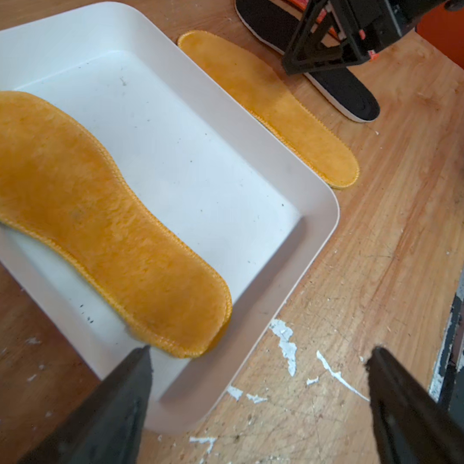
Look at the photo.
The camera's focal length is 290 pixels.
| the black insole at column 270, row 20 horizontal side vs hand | right |
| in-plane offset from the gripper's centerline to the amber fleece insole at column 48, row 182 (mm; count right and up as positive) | -141, 7 |
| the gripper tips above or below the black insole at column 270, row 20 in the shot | below |
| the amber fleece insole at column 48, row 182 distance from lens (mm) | 197 |
